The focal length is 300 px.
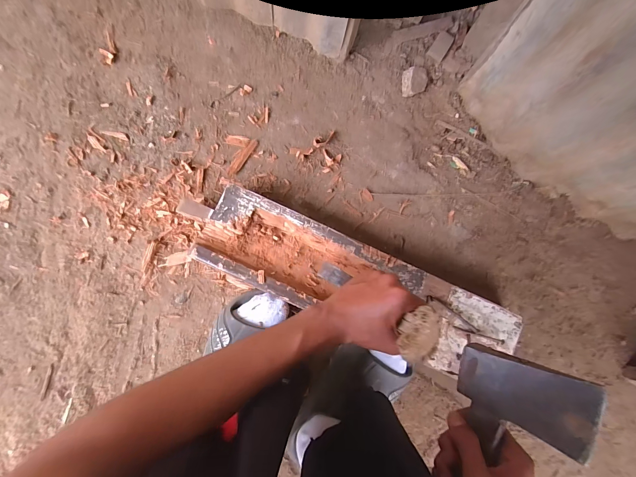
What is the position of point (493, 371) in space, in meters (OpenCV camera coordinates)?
(0.173, 0.130, 0.294)

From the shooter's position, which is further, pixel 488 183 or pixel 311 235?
pixel 488 183

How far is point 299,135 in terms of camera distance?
1.801 ft

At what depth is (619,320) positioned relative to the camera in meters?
0.564

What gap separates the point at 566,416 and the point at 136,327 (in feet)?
1.897

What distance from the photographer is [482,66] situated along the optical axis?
0.504 metres

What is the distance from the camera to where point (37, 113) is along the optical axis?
513 millimetres

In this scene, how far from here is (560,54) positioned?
39.3 centimetres

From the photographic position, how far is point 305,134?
0.550 meters

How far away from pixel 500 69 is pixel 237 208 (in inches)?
18.53

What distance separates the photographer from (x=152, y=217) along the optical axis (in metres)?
0.520

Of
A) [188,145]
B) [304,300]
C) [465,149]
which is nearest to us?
[304,300]

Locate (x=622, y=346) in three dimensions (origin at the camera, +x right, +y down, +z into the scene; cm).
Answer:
(56.4, 20.0, 55.3)

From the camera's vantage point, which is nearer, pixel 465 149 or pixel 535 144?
pixel 535 144

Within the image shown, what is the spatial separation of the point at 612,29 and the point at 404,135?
0.287m

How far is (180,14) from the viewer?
1.755ft

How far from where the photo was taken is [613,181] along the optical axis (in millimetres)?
480

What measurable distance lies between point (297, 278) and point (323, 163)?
21.4 centimetres

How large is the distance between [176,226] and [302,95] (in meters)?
0.328

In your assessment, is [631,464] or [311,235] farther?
[631,464]

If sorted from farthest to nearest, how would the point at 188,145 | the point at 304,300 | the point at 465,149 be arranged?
the point at 465,149 → the point at 188,145 → the point at 304,300

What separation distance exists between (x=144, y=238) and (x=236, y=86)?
316 mm

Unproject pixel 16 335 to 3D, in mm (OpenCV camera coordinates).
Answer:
(-488, 157, 485)
